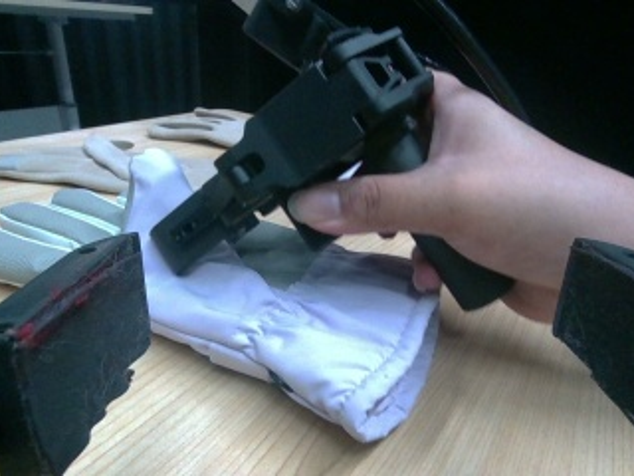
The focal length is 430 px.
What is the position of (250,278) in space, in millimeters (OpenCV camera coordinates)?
(-30, 18, 191)

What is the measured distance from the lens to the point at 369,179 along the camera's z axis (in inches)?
6.53

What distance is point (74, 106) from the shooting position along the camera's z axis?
63.66 inches

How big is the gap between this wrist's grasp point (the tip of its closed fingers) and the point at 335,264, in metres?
0.101

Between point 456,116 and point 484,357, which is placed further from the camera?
point 484,357

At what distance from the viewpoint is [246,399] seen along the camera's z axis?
16.5 centimetres

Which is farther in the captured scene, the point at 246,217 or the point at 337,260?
the point at 337,260

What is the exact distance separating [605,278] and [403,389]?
9.8 cm

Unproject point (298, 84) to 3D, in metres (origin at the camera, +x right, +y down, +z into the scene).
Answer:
(-0.006, -0.052, 0.145)

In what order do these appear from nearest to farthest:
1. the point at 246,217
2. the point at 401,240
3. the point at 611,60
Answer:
the point at 246,217 → the point at 401,240 → the point at 611,60

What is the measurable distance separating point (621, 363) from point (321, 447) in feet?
0.337

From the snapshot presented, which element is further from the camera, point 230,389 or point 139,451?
point 230,389

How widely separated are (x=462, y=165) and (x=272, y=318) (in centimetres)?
9.3

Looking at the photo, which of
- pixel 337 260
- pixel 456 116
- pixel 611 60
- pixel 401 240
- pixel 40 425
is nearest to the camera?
pixel 40 425

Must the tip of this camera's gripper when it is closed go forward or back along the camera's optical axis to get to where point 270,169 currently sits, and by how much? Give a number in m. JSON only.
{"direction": "forward", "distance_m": 0.038}

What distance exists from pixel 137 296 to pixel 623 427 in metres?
0.185

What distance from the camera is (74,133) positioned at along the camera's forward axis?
1.605ft

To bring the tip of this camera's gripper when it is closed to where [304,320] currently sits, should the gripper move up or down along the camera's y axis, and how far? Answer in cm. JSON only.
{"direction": "down", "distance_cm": 2.6}

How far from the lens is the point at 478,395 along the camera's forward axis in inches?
6.94

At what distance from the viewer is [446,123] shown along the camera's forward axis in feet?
0.555

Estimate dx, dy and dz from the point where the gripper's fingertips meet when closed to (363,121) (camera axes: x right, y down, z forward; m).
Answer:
(0.007, -0.047, 0.036)

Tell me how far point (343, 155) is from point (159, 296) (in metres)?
0.102

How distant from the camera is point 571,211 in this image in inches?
5.83

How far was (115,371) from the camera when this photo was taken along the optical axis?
0.080 m

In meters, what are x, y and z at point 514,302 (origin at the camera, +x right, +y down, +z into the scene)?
(0.084, 0.027, 0.183)

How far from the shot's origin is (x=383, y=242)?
29.8 cm

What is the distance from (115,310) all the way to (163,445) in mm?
88
